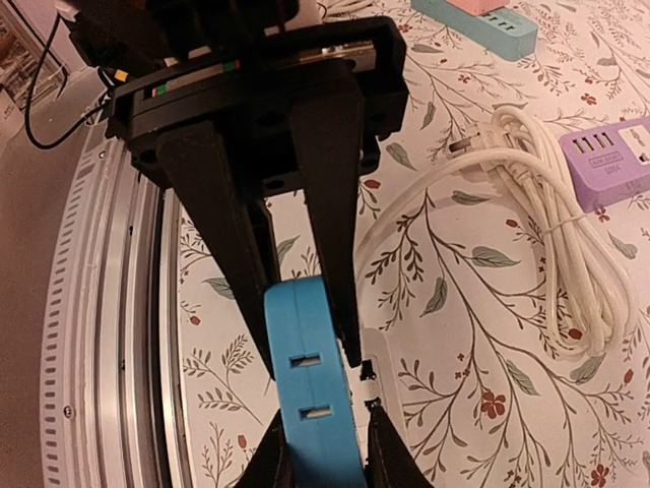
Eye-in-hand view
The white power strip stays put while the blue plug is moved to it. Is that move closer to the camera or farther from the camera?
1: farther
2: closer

1

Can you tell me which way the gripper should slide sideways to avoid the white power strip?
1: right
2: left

2

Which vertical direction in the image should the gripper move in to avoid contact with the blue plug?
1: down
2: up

1

